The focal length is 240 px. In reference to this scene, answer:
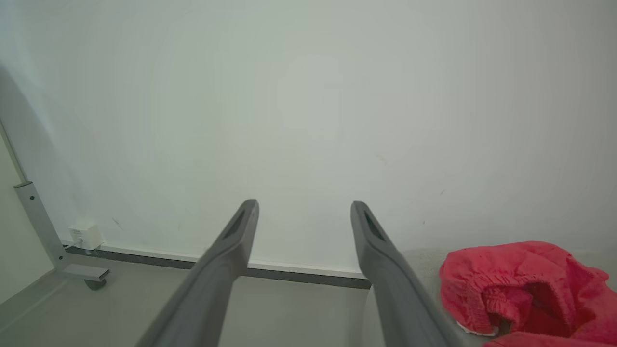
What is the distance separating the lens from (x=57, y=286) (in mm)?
762

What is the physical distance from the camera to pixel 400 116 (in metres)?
0.546

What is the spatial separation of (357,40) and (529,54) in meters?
0.349

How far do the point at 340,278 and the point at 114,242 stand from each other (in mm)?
846

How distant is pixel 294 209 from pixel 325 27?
1.493 feet

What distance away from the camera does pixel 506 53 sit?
0.457 meters

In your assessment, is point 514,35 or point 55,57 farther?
point 55,57

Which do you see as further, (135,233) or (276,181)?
(135,233)

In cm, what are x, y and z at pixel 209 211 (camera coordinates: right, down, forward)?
(-31.0, 6.2, 74.4)

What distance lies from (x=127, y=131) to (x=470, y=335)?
2.927ft

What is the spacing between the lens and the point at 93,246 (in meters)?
0.846

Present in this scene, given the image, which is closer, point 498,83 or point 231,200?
point 498,83

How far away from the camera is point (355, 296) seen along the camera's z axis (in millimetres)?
738

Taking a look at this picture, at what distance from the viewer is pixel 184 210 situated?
2.492ft

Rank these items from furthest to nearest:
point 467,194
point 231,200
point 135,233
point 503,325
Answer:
point 135,233 > point 231,200 > point 467,194 > point 503,325

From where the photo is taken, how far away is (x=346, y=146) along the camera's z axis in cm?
59.4

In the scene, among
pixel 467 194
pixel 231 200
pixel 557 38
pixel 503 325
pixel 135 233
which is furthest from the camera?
pixel 135 233

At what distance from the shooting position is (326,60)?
52.5 centimetres

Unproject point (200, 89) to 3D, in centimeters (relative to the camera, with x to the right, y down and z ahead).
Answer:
(-27.2, -26.0, 59.6)

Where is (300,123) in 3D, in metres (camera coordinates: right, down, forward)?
(-0.019, -0.171, 0.591)

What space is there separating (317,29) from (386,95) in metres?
0.207

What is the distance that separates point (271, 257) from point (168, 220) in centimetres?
36.6

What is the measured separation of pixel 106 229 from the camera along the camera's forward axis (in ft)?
2.798
